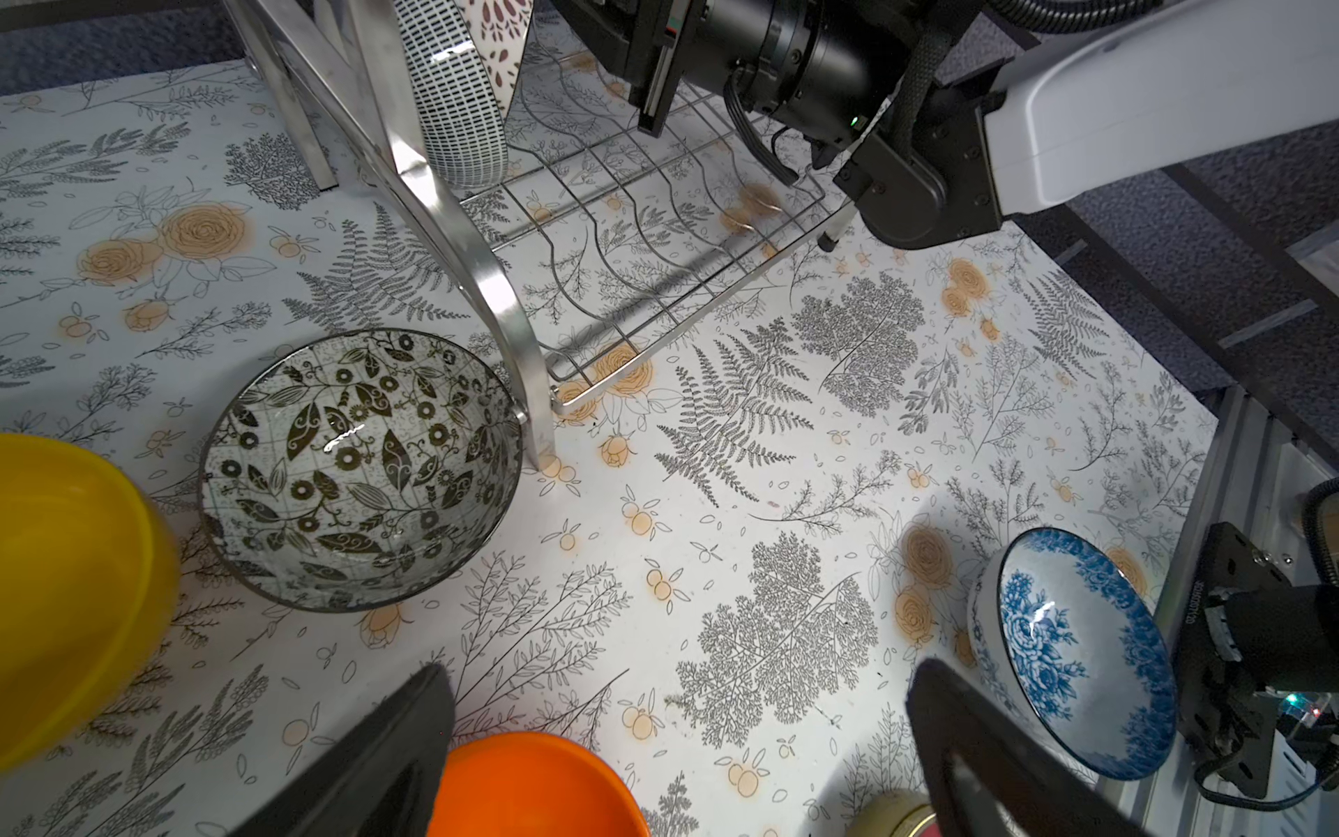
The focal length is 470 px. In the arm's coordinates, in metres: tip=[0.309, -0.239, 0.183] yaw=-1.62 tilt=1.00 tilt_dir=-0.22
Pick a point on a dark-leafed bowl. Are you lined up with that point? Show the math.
Dark-leafed bowl: pixel (363, 470)
Spot straight below the gripper: (591, 691)
Offset right in the picture ≈ -0.126 m
Offset up in the picture ≈ 0.093 m
Picture right, in the arm's axes = (cos(yaw), sin(yaw)) = (cos(-1.62), sin(-1.62)) = (-0.049, -0.999)
Picture up, in the arm's axes = (-sin(yaw), cos(yaw)) = (0.999, -0.049)
Move = offset right × picture right + offset up × picture up = -0.126 × (-0.049, -0.999) + 0.093 × (0.999, -0.049) = (0.099, 0.121) m
Goal = tip + move = (0.309, -0.239) + (0.099, 0.121) = (0.408, -0.118) m
Distance to move = √(0.099² + 0.121²) = 0.156 m
Lined up (within 0.02 m)? 0.156 ≥ 0.02, so no
